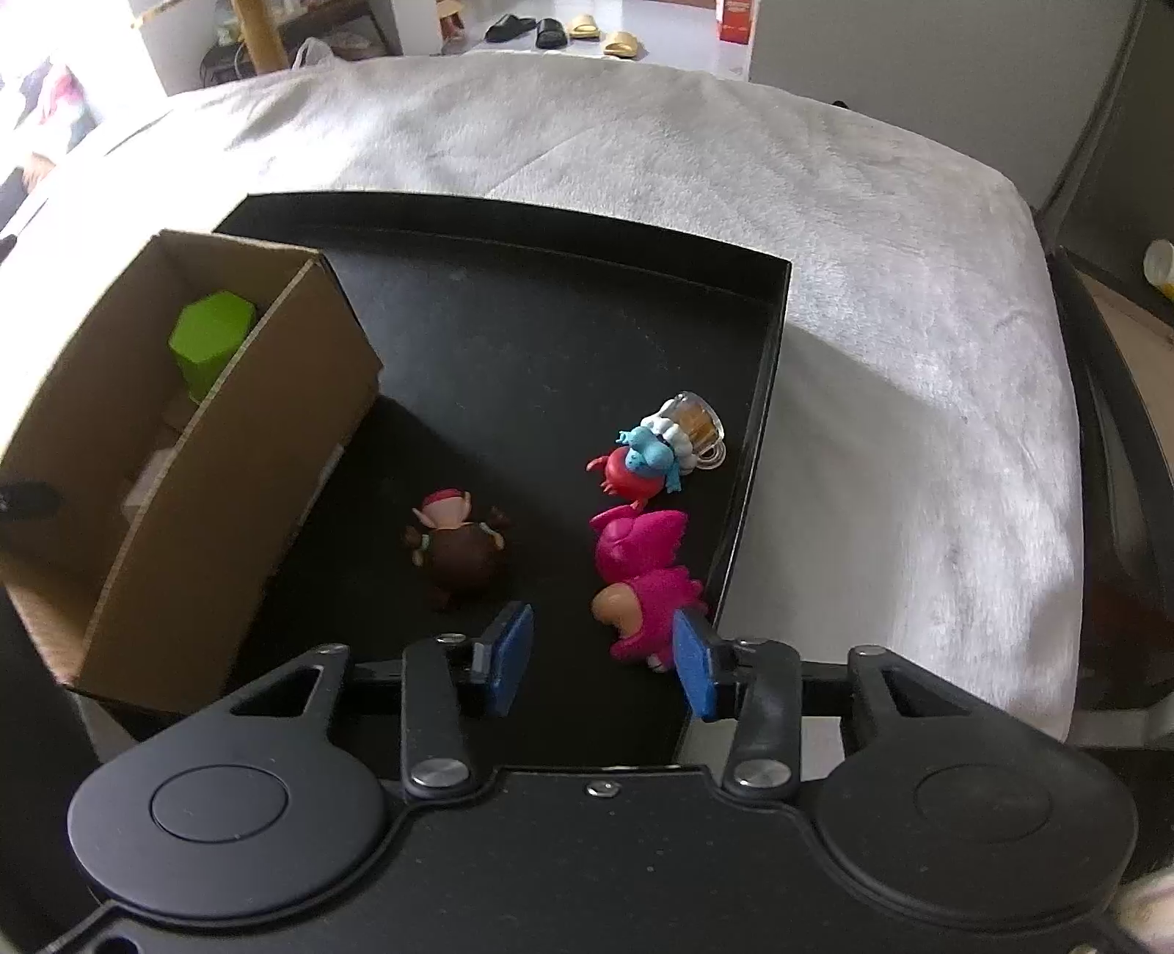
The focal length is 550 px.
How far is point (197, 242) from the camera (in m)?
0.201
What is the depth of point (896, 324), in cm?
29.4
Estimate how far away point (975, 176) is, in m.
0.381
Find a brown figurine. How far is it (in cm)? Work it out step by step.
Pixel: (458, 555)
Edge pixels: (437, 491), (481, 589)
Apparent size = sqrt((481 - 437)^2 + (589 - 491)^2) = 107 px
Actual size: about 4.5 cm
Distance = focal length * actual size / apparent size = 550 * 4.5 / 107 = 23.1 cm
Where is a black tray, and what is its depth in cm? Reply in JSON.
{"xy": [527, 332], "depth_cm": 28.9}
